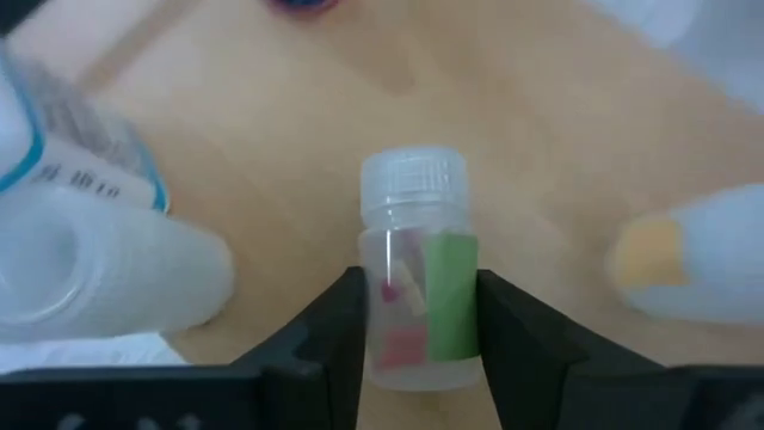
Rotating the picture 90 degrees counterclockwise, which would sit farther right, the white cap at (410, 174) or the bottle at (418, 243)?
the bottle
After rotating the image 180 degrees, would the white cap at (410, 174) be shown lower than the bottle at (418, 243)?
yes
